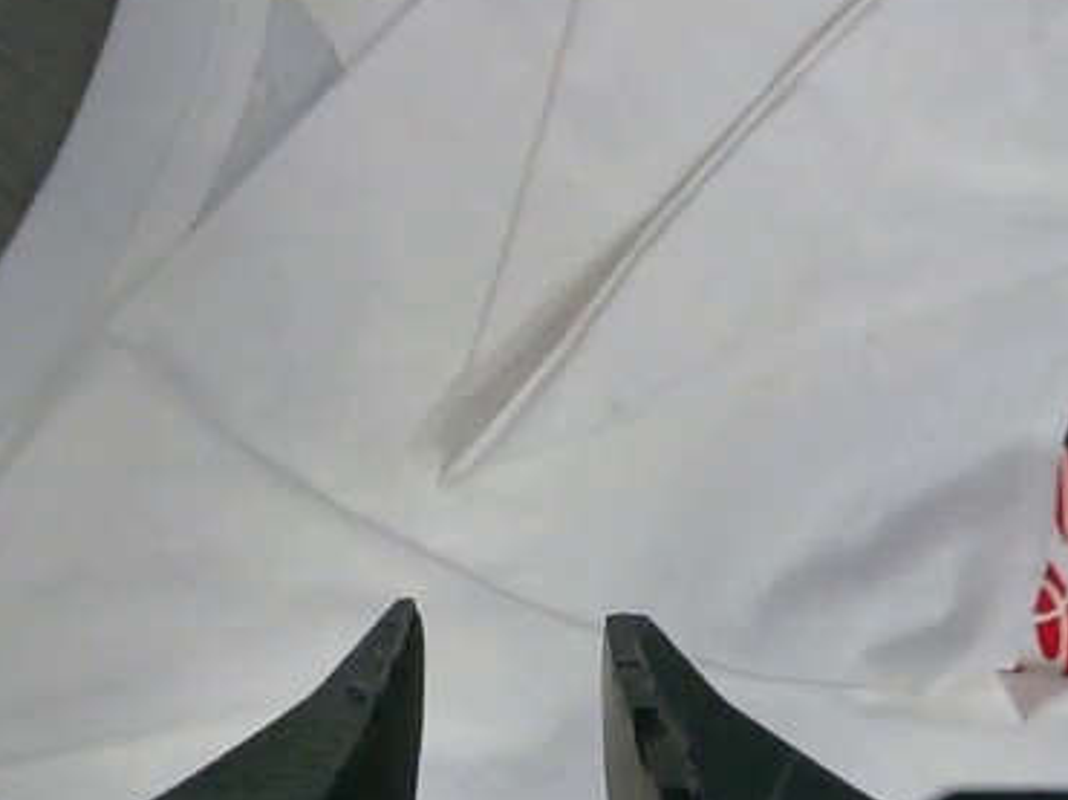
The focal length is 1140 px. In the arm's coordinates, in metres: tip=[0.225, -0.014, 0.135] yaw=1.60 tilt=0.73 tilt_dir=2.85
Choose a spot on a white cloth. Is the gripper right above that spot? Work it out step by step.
White cloth: pixel (720, 215)
Going straight down, the gripper lands at: (379, 473)
Gap right in the picture ≈ 0.083 m
Gap up in the picture ≈ 0.060 m
Picture right, in the arm's axes = (cos(yaw), sin(yaw)) = (cos(1.60), sin(1.60)) = (-0.029, 1.000)
Picture up, in the arm's axes = (-sin(yaw), cos(yaw)) = (-1.000, -0.029)
Move = gap right × picture right + gap up × picture up = 0.083 × (-0.029, 1.000) + 0.060 × (-1.000, -0.029) = (-0.062, 0.081) m
Target = tip + move = (0.225, -0.014) + (-0.062, 0.081) = (0.163, 0.067) m
Distance to move = √((-0.062)² + 0.081²) = 0.102 m
Lined up (within 0.02 m)? 0.102 ≥ 0.02, so no
